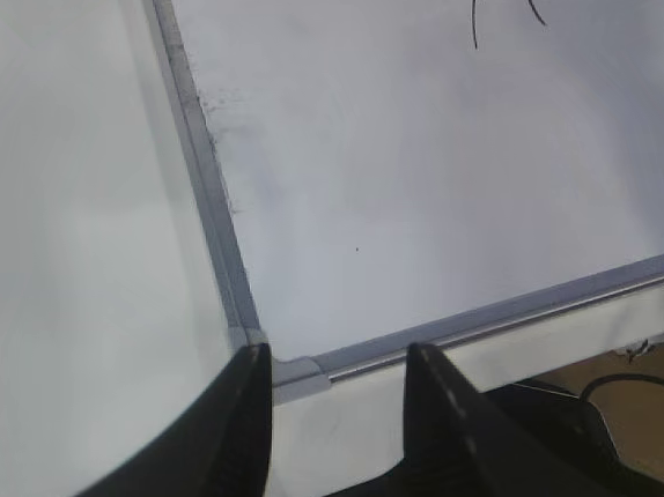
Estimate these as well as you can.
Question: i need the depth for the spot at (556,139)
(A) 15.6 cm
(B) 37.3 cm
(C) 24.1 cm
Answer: B

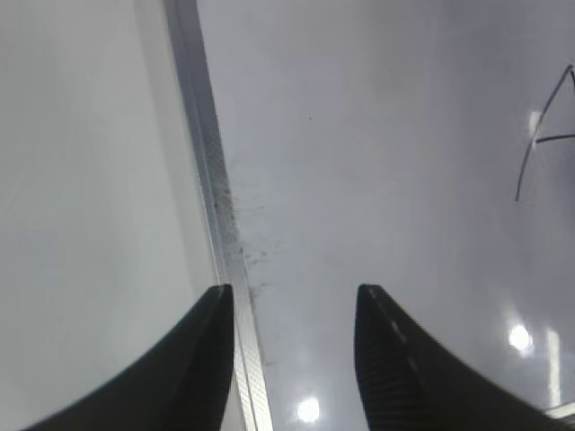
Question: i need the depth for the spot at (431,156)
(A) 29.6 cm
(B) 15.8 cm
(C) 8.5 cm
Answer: A

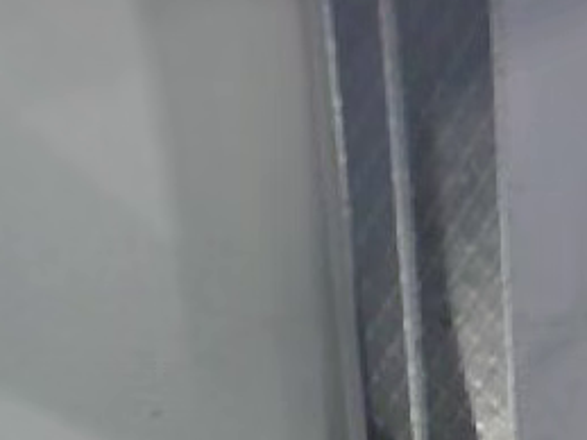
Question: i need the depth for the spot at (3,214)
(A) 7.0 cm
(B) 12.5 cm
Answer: B

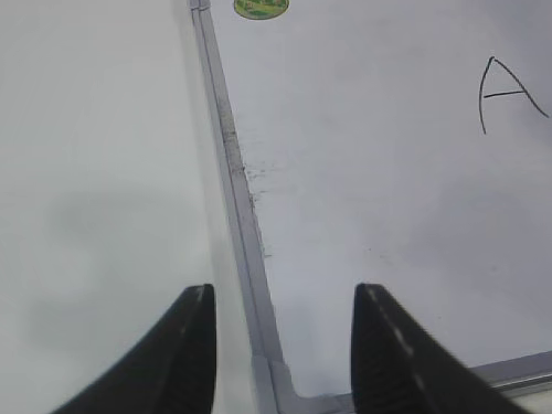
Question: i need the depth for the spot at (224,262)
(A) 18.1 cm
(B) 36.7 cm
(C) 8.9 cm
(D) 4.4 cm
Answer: B

